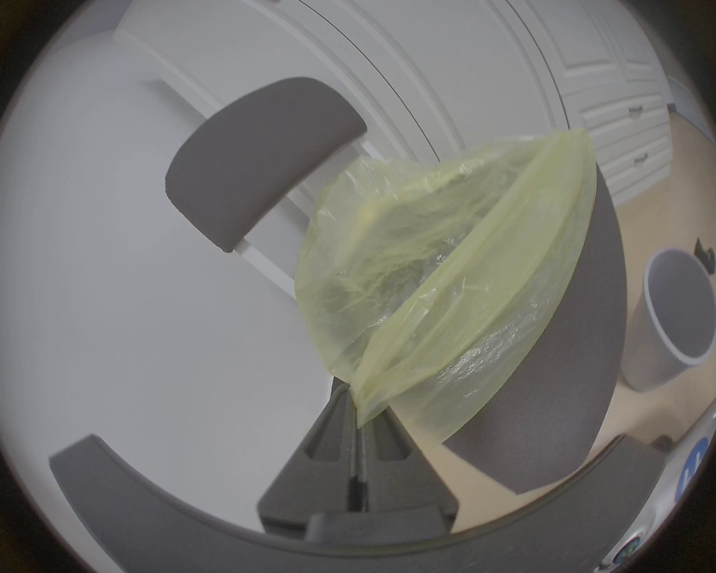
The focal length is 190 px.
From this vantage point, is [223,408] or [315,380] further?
[315,380]

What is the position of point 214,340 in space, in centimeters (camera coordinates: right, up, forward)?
(-37.3, -13.9, 42.3)

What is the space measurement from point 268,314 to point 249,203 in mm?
406

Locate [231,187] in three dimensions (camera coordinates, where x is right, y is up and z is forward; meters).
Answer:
(-0.194, 0.152, 0.241)

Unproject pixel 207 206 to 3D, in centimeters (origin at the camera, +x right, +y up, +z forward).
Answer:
(-22.5, 12.0, 22.9)

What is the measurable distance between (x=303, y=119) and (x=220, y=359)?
0.571m

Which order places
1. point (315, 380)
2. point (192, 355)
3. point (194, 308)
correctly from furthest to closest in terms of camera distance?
point (315, 380), point (194, 308), point (192, 355)

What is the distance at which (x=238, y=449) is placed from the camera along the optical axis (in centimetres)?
33.8

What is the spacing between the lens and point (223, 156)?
9.00 inches

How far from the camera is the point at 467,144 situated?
14.32 inches

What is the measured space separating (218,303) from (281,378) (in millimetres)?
289

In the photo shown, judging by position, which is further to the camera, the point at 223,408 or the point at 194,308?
the point at 194,308

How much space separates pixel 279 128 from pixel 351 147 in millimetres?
175

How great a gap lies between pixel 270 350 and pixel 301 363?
0.118 metres

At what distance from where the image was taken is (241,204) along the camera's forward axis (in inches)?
10.00

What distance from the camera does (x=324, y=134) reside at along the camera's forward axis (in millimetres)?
300

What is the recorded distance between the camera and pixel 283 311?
0.631m

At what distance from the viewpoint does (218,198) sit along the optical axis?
23.5cm

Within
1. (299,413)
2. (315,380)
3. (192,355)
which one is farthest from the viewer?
(315,380)

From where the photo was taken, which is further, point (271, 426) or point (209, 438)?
point (271, 426)

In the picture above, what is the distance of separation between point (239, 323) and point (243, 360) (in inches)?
4.15

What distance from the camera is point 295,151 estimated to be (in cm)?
28.1

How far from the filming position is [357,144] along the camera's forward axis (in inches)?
14.50
